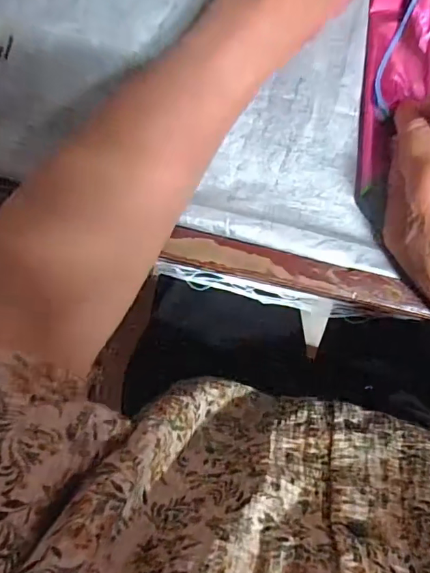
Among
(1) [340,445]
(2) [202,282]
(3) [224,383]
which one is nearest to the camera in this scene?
(1) [340,445]

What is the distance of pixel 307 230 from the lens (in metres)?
0.32

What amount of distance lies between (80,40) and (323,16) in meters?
0.16

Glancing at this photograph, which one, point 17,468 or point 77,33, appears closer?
point 17,468

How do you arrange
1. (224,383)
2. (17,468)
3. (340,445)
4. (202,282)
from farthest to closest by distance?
1. (202,282)
2. (224,383)
3. (340,445)
4. (17,468)

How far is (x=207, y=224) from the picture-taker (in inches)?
12.62

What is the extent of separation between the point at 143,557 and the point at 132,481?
34 mm

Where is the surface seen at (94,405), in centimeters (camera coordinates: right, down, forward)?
(-5.6, 5.8, 24.0)

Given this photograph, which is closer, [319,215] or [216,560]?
[216,560]

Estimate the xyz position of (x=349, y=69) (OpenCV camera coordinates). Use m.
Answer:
(0.091, -0.143, 0.327)

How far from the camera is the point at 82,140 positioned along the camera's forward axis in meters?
0.26

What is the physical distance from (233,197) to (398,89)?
0.13 meters

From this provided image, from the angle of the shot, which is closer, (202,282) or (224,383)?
(224,383)

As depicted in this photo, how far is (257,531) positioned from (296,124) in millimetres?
251

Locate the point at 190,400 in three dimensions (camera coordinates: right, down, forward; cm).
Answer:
(-1.5, 7.6, 31.9)

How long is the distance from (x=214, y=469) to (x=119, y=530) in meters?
0.08

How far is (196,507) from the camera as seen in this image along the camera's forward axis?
0.822 ft

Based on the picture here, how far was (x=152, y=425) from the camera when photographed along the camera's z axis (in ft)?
0.87

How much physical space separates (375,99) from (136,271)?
0.637ft

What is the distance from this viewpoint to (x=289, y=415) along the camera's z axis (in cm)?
34.6

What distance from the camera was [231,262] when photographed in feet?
1.02

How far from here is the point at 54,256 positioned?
237 mm

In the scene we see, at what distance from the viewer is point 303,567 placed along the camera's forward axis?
21.8 centimetres
